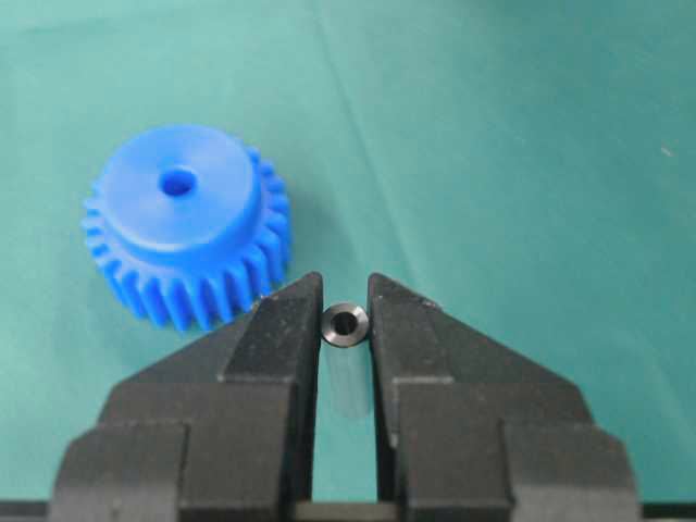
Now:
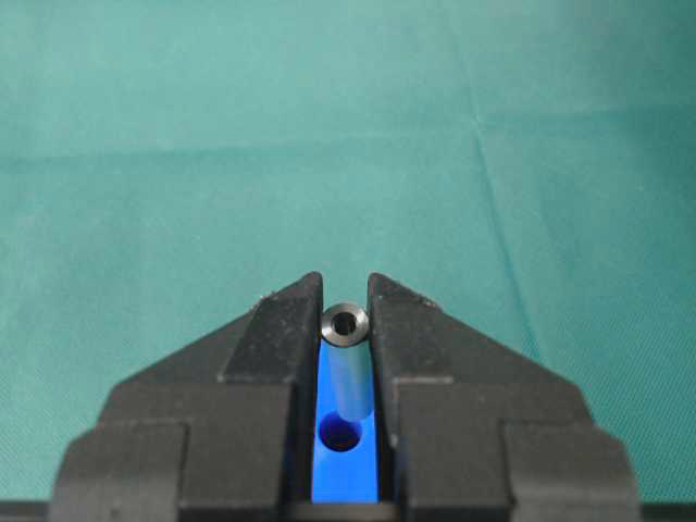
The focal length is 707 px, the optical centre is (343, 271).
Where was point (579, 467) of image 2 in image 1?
on the gripper
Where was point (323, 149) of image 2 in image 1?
[178, 15]
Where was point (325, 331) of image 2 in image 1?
moved
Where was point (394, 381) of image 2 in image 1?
on the gripper
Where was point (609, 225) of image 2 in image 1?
[428, 50]
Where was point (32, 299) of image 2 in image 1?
out of view
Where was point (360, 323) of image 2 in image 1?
moved
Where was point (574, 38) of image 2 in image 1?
out of view
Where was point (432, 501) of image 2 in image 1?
on the gripper
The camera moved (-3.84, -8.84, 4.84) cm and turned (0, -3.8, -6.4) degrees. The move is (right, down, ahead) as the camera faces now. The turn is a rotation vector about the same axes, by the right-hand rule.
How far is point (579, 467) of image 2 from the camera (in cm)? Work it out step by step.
Match in image 1: it moves with the camera, so can't triangulate
Estimated depth ≈ 8.0 cm
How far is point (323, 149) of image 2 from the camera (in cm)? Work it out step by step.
Match in image 1: (178, 15)
Lens distortion: small
Without the rotation = (178, 15) rotated by (0, 3.8, 6.4) degrees = (256, 4)
Parallax in y = 4 - 149 = -145 px
Pixels from centre = 4 - 271 = -267 px
Depth = (focal length · move down - pixels from centre · move ahead) / parallax = (707 · (-8.84) - (-267) · 4.84) / (-145) = (-6249.88 - (-1292.28)) / (-145) = -4957.6 / (-145) = 34.2 cm
